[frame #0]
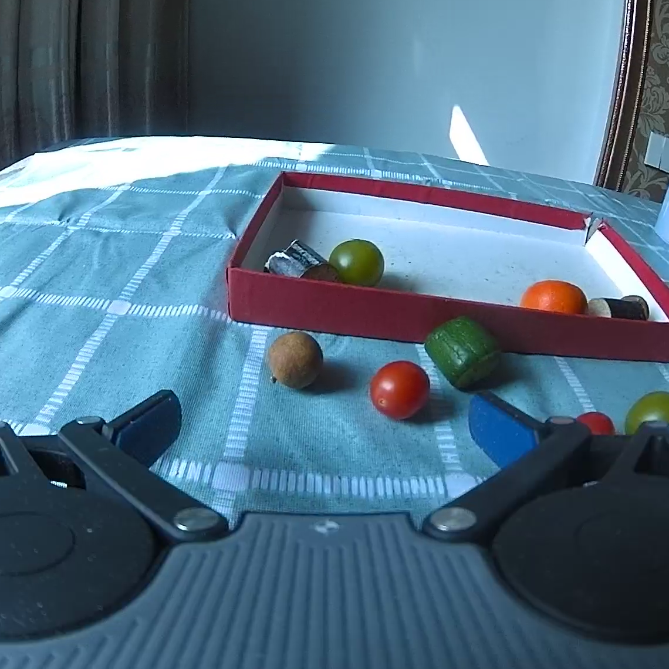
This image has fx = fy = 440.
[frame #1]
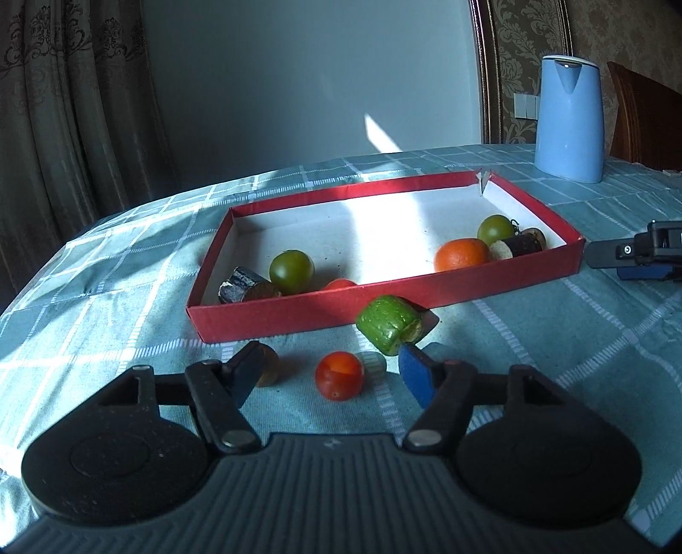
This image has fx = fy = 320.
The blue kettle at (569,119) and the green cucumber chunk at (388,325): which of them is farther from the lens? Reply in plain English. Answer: The more distant is the blue kettle.
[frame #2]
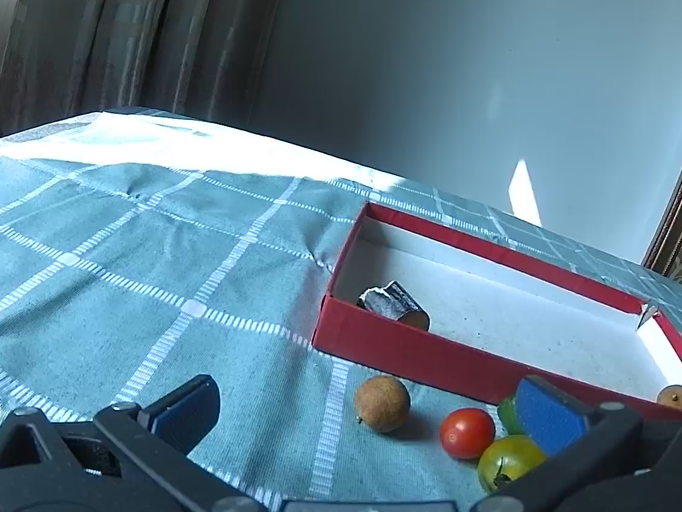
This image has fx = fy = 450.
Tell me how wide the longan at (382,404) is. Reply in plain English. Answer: It's about 1.0 inches across.
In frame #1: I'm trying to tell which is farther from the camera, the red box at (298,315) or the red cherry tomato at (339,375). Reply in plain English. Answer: The red box is the farther one.
